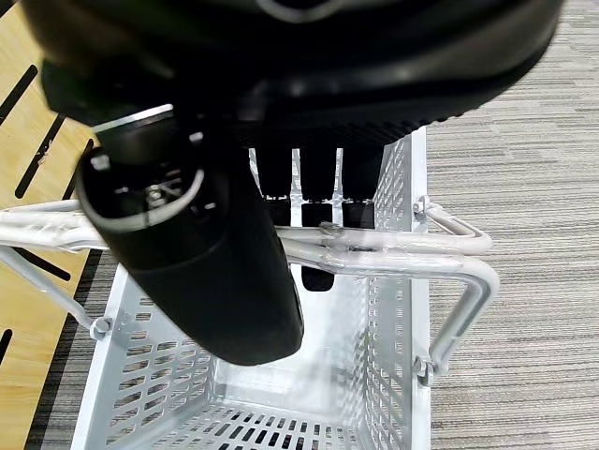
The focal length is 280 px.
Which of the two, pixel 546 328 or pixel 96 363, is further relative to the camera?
pixel 546 328

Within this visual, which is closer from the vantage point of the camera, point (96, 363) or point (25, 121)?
point (96, 363)

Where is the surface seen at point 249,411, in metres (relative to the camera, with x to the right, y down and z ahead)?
(-0.062, 0.226, 0.363)

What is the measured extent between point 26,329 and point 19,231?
1.701 feet

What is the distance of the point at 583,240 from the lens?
26.27 inches

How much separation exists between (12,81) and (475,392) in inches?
39.72

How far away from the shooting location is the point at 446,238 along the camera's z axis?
4.02 inches

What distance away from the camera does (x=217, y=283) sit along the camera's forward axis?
0.198 feet

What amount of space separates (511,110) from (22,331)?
54.88 inches

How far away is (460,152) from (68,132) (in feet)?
3.34

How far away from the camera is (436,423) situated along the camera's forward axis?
50.4cm

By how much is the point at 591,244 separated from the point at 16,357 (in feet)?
3.90

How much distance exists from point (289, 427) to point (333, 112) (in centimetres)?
37.6

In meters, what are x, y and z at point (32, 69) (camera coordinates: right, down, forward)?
(-0.509, -0.314, 0.537)

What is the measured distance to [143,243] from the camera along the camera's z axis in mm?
50

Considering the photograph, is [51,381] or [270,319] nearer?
[270,319]

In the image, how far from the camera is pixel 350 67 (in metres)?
0.05

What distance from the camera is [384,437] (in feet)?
0.84

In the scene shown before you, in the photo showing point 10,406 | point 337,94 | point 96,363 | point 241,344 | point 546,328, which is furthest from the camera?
point 546,328

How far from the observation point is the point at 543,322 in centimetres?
57.6

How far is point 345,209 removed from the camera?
114 mm

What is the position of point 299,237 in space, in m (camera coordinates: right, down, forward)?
(0.000, 0.001, 0.095)

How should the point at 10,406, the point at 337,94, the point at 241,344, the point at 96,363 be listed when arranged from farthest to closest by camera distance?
1. the point at 10,406
2. the point at 96,363
3. the point at 241,344
4. the point at 337,94
